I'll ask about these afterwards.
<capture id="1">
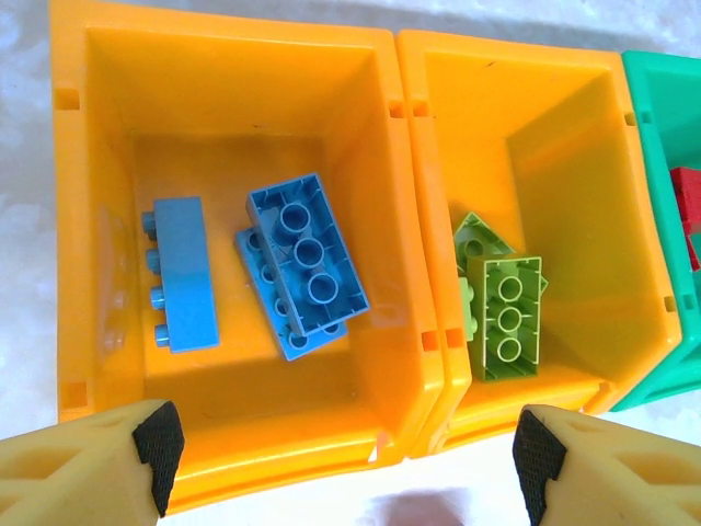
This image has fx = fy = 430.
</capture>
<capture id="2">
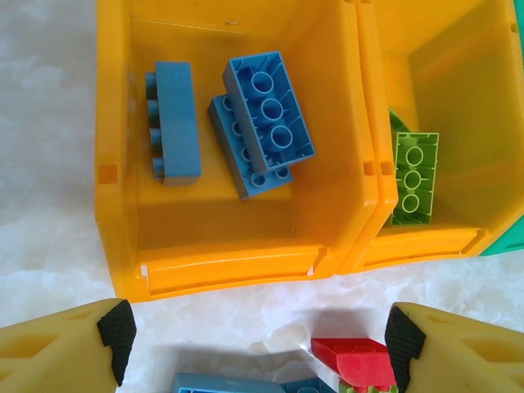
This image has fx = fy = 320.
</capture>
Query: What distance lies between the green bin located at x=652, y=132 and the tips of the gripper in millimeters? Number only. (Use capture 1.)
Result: 211
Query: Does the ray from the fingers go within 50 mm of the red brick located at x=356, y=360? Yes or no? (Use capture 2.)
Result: no
